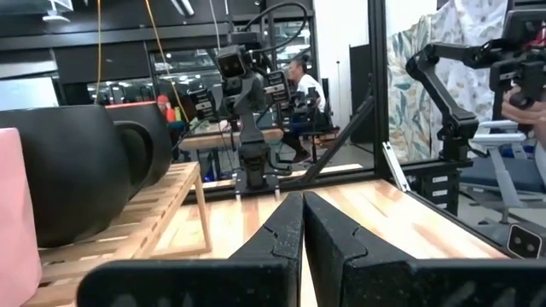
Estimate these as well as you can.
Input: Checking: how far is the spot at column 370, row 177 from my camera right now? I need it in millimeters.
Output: 840 mm
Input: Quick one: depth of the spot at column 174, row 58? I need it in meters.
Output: 4.897 m
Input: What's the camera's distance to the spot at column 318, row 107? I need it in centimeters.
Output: 278.5 cm
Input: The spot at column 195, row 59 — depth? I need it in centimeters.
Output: 499.2 cm
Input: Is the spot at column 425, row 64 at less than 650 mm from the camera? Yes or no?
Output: No
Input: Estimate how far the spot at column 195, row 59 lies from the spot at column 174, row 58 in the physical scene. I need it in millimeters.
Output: 368 mm
